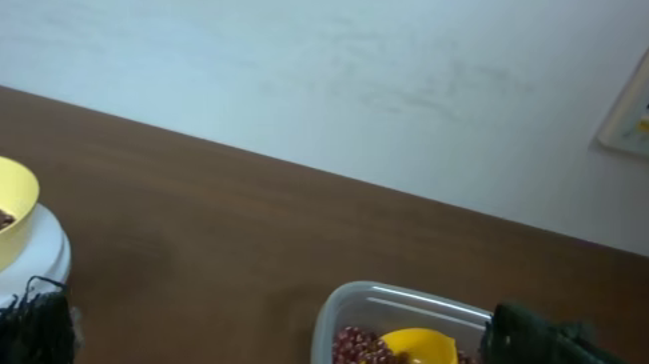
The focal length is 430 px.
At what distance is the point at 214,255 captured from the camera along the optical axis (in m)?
0.42

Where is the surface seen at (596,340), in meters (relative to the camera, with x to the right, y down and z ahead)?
(0.269, 0.157, 0.463)

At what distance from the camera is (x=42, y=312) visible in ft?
0.26

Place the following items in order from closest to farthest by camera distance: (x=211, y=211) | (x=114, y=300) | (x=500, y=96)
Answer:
(x=114, y=300)
(x=211, y=211)
(x=500, y=96)

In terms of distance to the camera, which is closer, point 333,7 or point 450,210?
point 333,7

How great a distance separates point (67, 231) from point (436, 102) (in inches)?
17.53

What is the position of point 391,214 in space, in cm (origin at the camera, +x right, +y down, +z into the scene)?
(8.5, 4.0, 56.9)

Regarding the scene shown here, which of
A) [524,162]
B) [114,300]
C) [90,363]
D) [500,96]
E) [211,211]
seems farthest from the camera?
[524,162]

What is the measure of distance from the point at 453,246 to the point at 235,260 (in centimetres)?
26.9

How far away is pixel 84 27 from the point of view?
54.5 centimetres

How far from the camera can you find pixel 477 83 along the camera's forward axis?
544 millimetres

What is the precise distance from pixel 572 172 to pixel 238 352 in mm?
487

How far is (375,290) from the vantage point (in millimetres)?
327

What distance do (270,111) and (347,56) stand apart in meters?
0.13

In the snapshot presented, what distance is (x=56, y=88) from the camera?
0.59 m

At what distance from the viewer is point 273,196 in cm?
53.1

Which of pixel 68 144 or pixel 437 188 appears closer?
pixel 68 144

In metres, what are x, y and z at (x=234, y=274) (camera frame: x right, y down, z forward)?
(-0.085, 0.086, 0.404)

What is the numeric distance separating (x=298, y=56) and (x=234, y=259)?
272 millimetres

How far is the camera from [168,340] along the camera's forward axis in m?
0.33

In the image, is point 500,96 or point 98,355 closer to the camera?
point 98,355

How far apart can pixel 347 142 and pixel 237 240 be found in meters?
0.23

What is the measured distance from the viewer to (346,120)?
0.58 m
